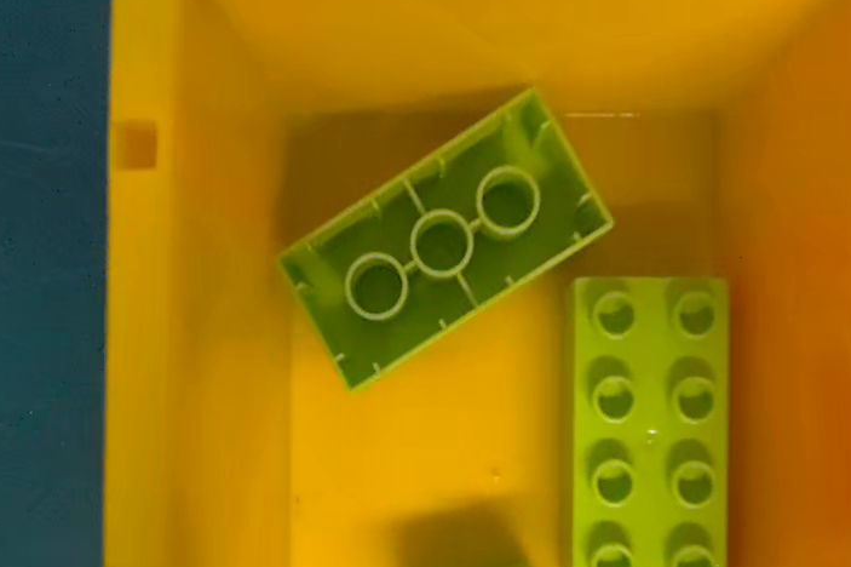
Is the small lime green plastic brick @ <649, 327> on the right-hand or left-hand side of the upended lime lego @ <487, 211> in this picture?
right

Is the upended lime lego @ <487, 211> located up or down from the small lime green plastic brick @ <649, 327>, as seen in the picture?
up

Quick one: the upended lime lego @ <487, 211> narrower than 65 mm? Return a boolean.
true

